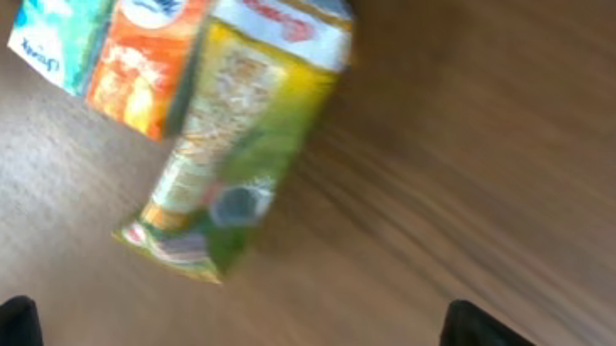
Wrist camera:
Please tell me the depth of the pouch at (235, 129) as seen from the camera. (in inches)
8.2 inches

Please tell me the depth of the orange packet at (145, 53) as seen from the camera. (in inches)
9.4 inches

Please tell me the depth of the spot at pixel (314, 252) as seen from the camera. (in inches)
10.6 inches

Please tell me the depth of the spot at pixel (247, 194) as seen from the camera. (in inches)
9.1 inches

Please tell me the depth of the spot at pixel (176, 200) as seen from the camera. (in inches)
8.4 inches

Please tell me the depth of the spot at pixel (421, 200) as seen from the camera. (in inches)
9.7 inches

